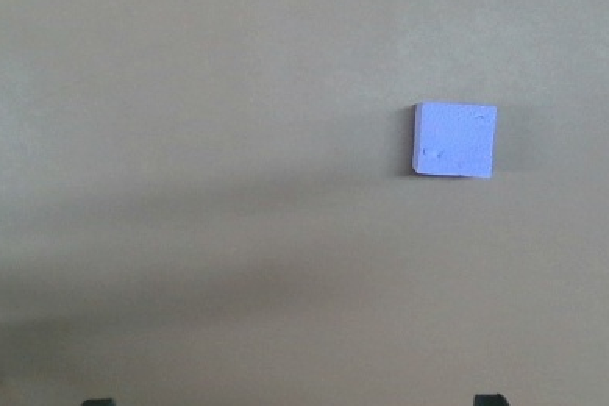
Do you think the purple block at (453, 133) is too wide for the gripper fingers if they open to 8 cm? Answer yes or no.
no
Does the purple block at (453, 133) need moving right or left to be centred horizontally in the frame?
left
